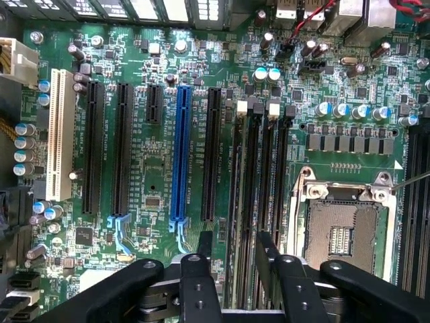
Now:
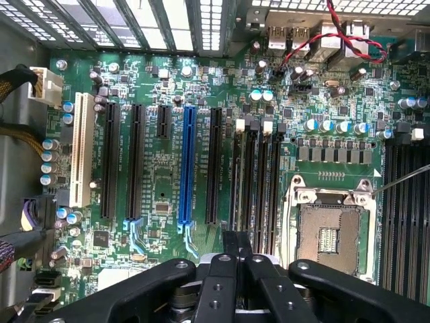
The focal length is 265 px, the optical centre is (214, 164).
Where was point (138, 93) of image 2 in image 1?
[125, 71]
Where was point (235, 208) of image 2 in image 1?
[235, 204]
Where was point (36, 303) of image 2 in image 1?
[9, 308]
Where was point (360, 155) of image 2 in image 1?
[380, 145]
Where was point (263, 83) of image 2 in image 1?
[268, 60]
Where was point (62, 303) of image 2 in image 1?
[41, 306]
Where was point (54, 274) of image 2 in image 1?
[31, 275]
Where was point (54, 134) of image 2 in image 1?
[30, 117]
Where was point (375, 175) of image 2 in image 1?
[396, 167]
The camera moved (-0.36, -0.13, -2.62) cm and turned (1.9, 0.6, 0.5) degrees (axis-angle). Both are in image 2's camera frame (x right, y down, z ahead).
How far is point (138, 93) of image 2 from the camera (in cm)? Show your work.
In image 1: (125, 71)
Lens distortion: small
Without the rotation = (125, 71) rotated by (-1.9, -0.6, -0.5) degrees = (122, 81)
Disparity in x = 122 - 138 = -16 px
Pixels from centre = 122 - 214 = -92 px
Depth = (focal length * move right - pixels from centre * move ahead) / disparity = (265 * (-0.36) - (-92) * (-2.62)) / (-16) = (-95.4 - 241.04) / (-16) = -336.44 / (-16) = 21.0 cm
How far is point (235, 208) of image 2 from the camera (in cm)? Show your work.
In image 1: (235, 204)
Lens distortion: small
Without the rotation = (235, 204) rotated by (-1.9, -0.6, -0.5) degrees = (233, 213)
Disparity in y = 213 - 208 = 5 px, too small to triangulate
Depth by eye ≈ 21.1 cm
